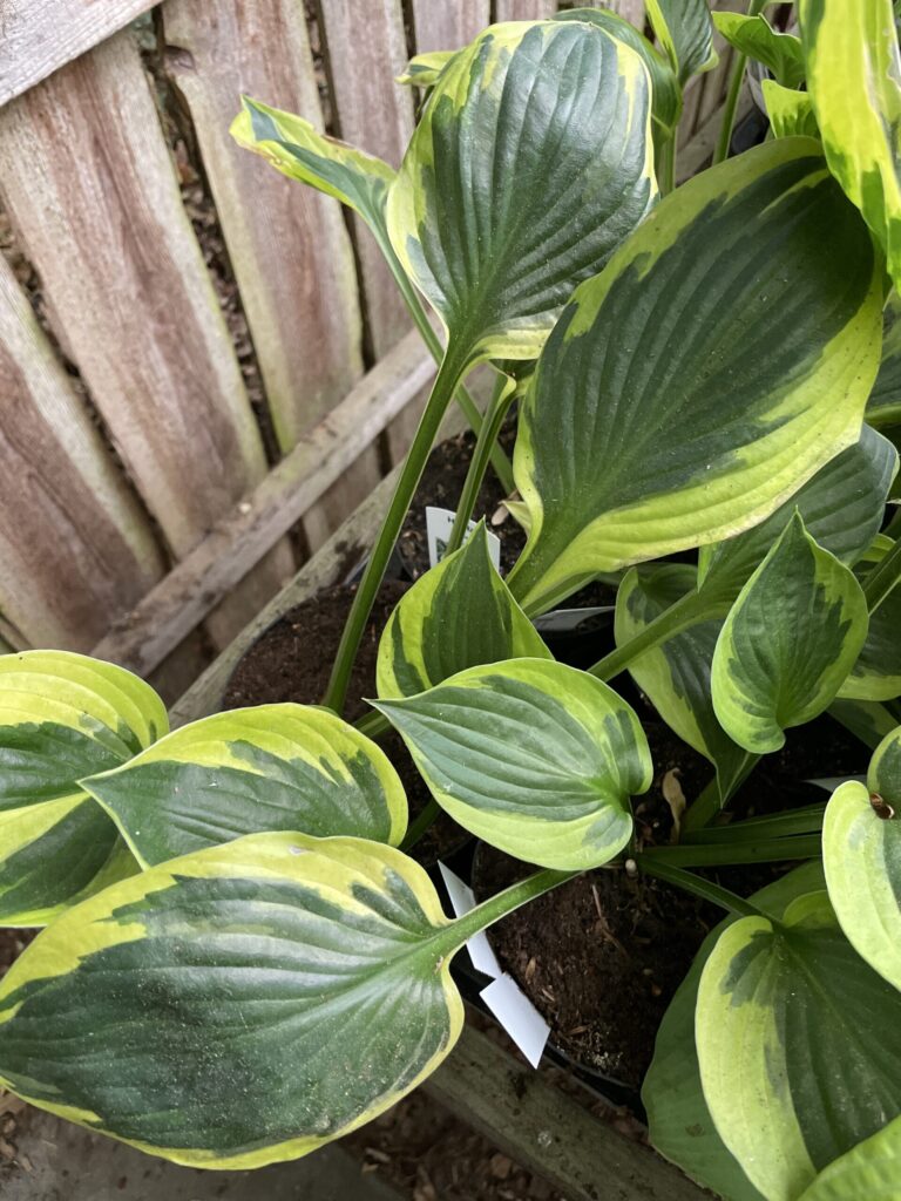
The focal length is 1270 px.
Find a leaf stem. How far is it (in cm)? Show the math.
Location: (395, 522)
Opposite edges: (331, 706), (467, 346)
Span in pixels = √((467 - 331)² + (706 - 346)²) = 385 px
Physical span ≈ 19.6 cm
Distance = focal length · physical span / span in pixels = 1270 · 19.6 / 385 = 64.7 cm
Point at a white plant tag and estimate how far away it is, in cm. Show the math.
Location: (501, 983)
Opposite edges: (439, 862), (540, 1062)
Span in pixels = √((540 - 439)² + (1062 - 862)²) = 224 px
Physical span ≈ 10.3 cm
Distance = focal length · physical span / span in pixels = 1270 · 10.3 / 224 = 58.4 cm
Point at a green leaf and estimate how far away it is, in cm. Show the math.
Location: (699, 372)
Opposite edges: (527, 610), (837, 185)
Span in pixels = √((837 - 527)² + (610 - 185)²) = 526 px
Physical span ≈ 20.1 cm
Distance = focal length · physical span / span in pixels = 1270 · 20.1 / 526 = 48.5 cm
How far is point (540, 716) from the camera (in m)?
0.52
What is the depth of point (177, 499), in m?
0.92
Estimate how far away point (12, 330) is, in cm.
73.1
